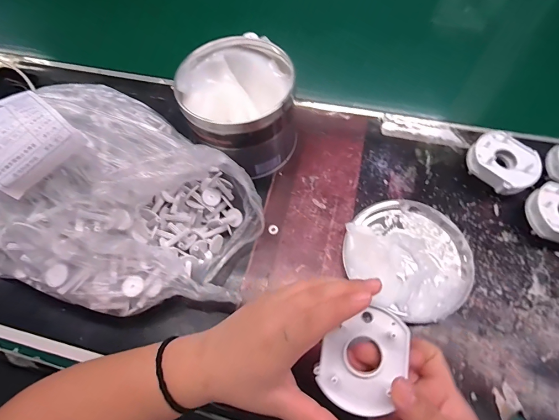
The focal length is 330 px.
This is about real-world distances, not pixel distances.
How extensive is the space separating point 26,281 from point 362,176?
36.4cm

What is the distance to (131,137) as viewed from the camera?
0.309 metres

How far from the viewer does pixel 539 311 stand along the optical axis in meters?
0.323

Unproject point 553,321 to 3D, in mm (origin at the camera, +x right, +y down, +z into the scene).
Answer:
(264, 107, 319)

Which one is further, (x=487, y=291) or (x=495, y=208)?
(x=495, y=208)

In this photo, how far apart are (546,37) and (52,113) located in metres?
0.947

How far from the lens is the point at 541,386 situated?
0.297 meters

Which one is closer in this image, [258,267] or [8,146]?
[8,146]

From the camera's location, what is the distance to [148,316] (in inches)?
13.73

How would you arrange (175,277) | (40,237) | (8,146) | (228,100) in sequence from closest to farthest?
(8,146) < (40,237) < (175,277) < (228,100)

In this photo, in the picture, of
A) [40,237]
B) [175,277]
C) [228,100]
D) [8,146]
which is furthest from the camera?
[228,100]

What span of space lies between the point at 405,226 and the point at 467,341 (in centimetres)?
12.6

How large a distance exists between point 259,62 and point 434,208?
26.3 cm

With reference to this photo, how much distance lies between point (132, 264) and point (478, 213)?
1.233ft

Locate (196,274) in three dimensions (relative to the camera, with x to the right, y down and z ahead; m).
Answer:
(-0.085, 0.067, 0.341)

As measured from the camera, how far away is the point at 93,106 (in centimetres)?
33.2

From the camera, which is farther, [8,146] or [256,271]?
[256,271]

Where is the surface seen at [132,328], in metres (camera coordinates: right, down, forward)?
(-0.153, 0.124, 0.345)

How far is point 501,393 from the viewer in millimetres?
295

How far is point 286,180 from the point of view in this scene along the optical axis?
0.404 meters

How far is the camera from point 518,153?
0.368 meters

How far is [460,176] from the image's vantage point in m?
0.396

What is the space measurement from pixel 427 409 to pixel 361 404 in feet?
0.136
